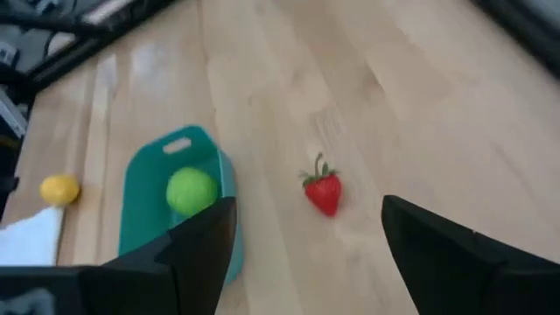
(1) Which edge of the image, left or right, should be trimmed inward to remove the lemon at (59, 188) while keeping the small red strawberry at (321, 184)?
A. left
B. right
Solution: A
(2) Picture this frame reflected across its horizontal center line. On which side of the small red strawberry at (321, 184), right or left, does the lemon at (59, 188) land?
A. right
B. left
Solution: B
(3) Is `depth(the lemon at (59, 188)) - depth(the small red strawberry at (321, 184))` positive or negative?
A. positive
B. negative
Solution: A
